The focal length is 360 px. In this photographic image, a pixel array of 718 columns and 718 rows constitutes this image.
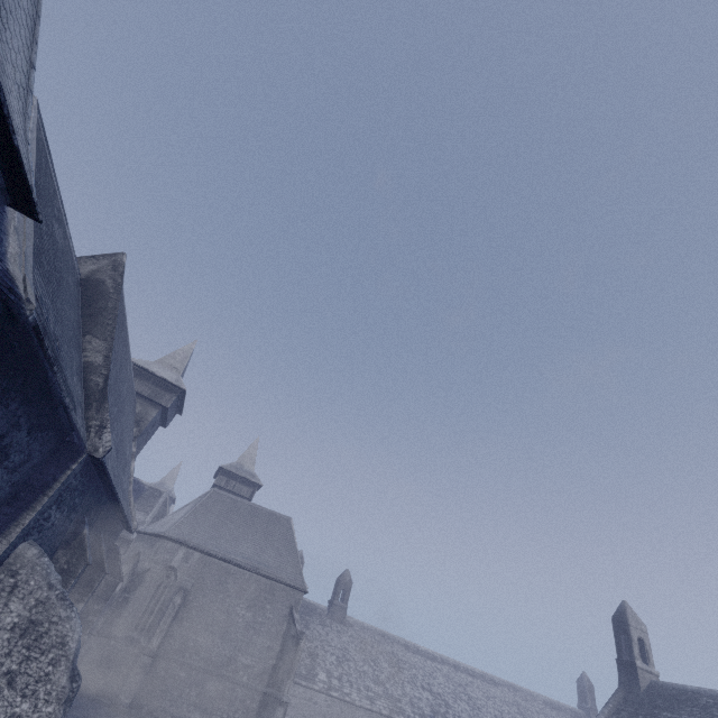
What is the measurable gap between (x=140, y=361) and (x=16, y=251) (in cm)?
2071

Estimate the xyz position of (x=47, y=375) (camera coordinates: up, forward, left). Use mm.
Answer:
(-344, 7594, 6585)

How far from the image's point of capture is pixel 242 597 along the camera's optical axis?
74.4 feet

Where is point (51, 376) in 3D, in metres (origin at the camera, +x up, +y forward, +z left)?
(-0.37, 7.73, 6.63)

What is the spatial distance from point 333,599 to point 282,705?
2110 cm

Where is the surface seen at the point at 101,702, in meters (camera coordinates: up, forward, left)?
(-17.39, 18.16, 13.02)

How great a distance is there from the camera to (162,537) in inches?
922

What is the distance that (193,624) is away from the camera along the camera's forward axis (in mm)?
21328

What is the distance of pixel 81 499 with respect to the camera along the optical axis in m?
11.3

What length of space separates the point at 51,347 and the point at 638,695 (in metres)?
32.8

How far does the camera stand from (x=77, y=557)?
11.8 metres

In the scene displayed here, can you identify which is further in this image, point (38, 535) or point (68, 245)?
point (68, 245)

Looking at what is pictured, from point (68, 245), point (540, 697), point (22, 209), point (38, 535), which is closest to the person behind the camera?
point (22, 209)

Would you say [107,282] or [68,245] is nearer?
[68,245]

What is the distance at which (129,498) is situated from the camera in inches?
803

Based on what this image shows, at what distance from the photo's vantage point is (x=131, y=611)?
68.7 ft

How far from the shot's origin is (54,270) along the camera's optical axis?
809 cm

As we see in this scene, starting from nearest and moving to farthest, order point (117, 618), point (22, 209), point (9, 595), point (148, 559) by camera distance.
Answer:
point (22, 209)
point (9, 595)
point (117, 618)
point (148, 559)

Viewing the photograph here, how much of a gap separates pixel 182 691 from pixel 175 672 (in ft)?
3.20

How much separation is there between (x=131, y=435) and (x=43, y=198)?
1692 cm

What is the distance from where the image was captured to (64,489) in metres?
9.73

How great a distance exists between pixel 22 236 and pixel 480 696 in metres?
54.1

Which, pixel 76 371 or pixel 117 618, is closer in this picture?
pixel 76 371
